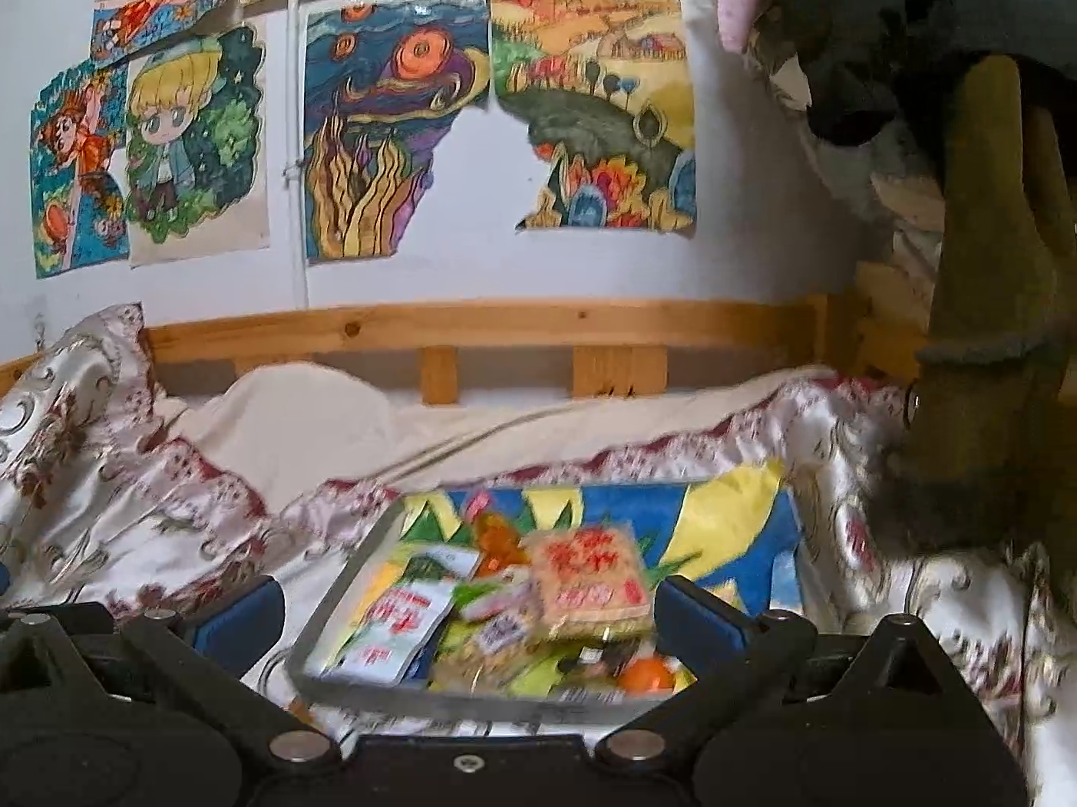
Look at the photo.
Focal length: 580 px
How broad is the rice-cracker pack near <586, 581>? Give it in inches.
around 2.9 inches
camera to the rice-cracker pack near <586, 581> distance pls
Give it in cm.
around 35.8 centimetres
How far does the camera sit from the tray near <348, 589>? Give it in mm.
around 446 millimetres
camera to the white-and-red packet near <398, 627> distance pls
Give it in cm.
around 36.6 centimetres
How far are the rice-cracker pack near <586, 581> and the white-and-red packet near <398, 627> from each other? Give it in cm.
around 12.7 centimetres
